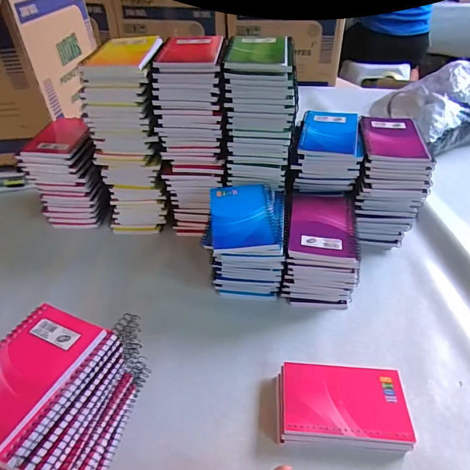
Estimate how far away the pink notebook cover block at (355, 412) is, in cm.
41.8
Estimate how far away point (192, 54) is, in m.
0.535
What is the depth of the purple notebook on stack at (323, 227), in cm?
52.0
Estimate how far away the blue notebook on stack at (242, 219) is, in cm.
51.5
